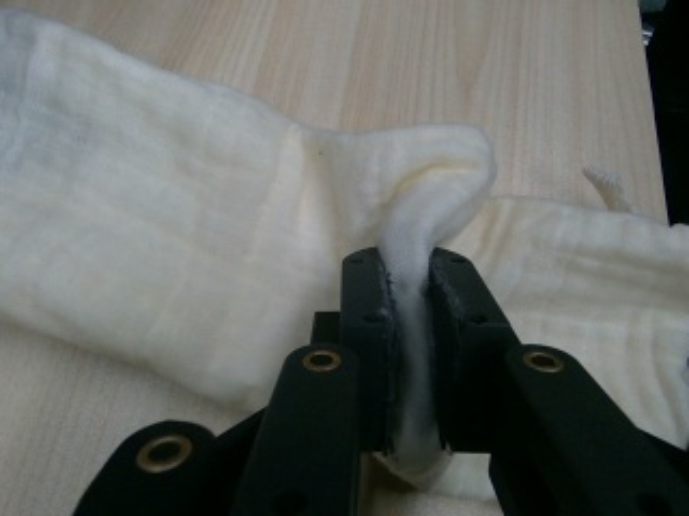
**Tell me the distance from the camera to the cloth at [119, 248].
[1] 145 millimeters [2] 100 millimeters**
2

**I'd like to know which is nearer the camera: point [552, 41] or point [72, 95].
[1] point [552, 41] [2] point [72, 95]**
2

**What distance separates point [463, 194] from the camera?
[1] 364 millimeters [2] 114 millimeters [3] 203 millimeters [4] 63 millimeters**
2

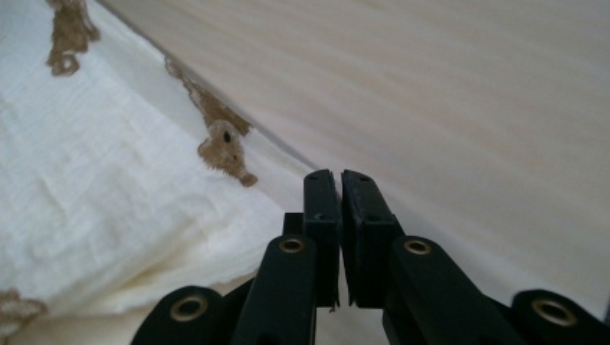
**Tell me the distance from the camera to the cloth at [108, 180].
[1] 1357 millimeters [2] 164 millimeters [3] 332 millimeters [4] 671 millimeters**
2

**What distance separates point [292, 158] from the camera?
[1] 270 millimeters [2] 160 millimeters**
2

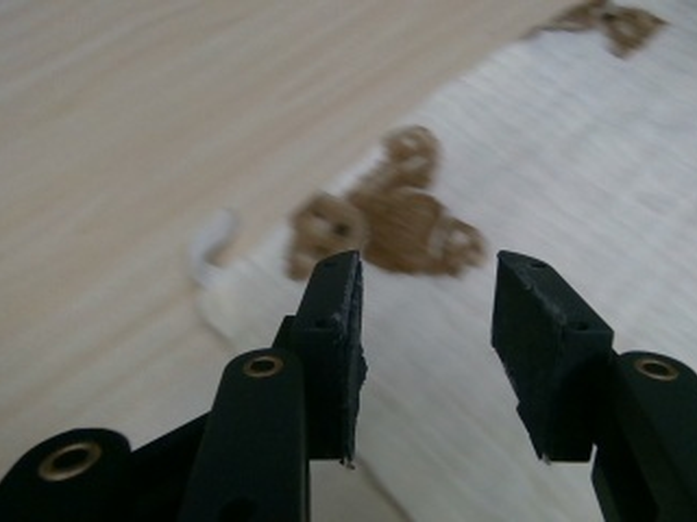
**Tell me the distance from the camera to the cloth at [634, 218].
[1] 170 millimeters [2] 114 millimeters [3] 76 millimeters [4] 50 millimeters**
1

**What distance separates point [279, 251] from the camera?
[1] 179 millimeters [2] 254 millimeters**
1

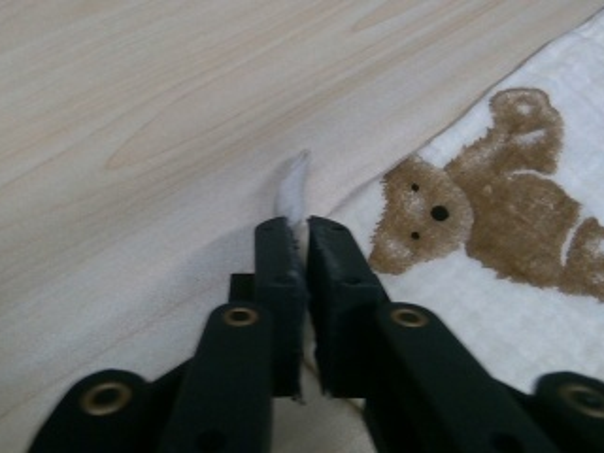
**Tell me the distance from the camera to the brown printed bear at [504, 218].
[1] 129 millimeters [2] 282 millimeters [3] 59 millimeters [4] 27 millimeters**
1

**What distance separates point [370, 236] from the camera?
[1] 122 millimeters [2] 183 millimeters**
1

